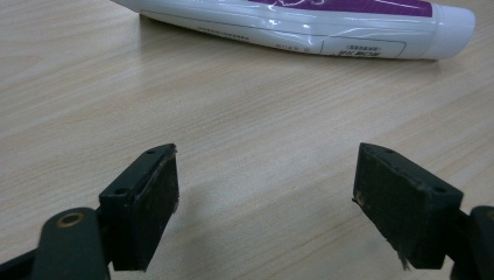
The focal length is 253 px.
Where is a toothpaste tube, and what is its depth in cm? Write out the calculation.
Pixel: (303, 23)
Edges: (154, 19), (473, 32)
Apparent size = √((473 - 154)² + (32 - 19)²) = 319 px
Physical size ≈ 18.6 cm
Distance from the camera = focal length · physical size / apparent size = 253 · 18.6 / 319 = 14.8 cm
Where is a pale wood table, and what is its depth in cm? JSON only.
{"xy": [176, 105], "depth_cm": 13.8}
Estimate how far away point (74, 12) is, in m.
0.169
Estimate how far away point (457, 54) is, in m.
0.150
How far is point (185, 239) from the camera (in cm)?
10.9
